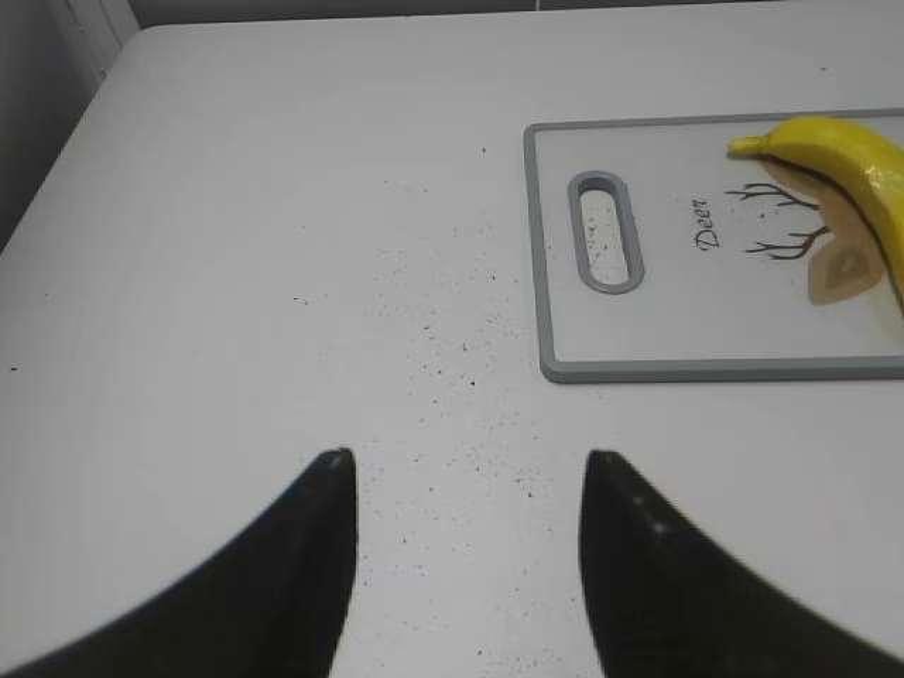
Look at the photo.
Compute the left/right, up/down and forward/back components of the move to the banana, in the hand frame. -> right 24.5 cm, up 1.7 cm, forward 36.5 cm
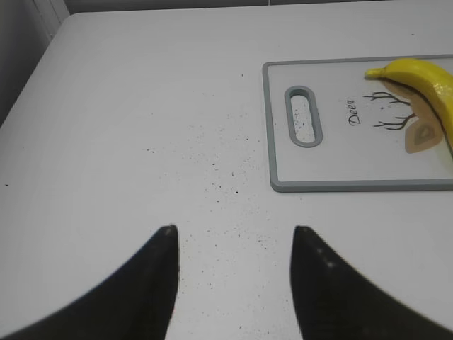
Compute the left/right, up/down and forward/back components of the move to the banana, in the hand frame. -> right 24.5 cm, up 1.7 cm, forward 36.4 cm
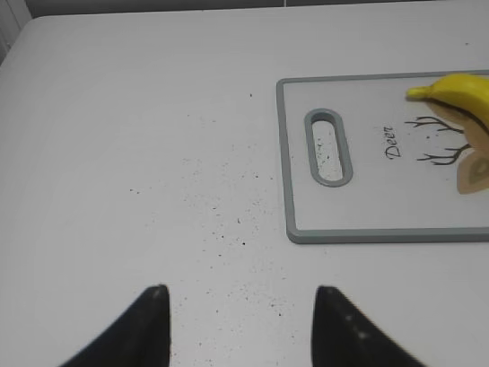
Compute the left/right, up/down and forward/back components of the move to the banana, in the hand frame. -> right 24.4 cm, up 1.7 cm, forward 36.4 cm
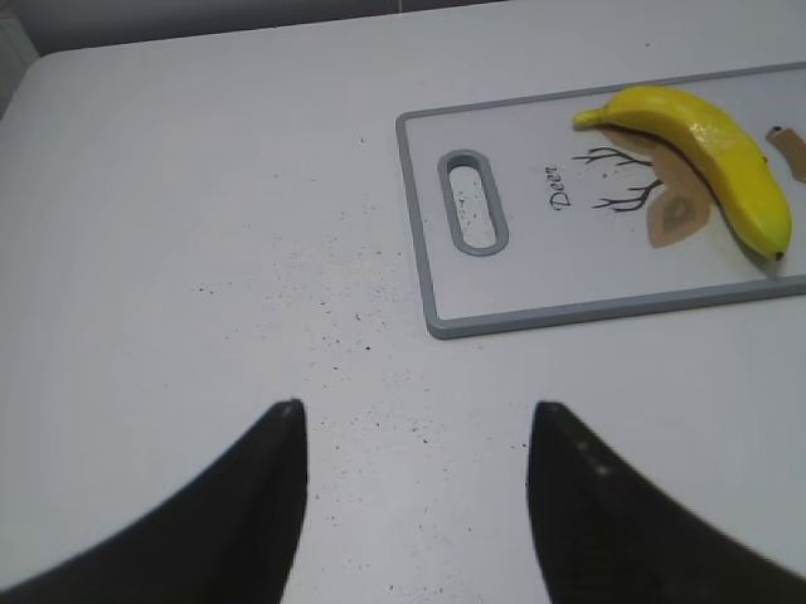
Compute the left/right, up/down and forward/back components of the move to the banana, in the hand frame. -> right 19.3 cm, up 2.9 cm, forward 38.2 cm
